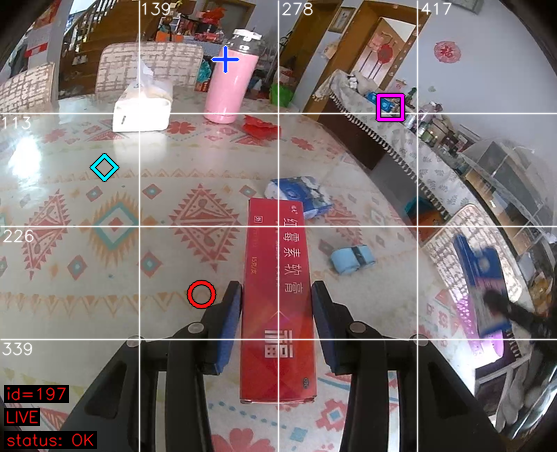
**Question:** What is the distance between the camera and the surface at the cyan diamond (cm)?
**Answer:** 20

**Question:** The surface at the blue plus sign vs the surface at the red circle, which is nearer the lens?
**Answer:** surface at the red circle

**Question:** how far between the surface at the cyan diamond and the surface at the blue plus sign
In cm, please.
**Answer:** 25

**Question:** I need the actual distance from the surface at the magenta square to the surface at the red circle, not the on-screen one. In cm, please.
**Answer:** 146

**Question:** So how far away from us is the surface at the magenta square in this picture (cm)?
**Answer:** 106

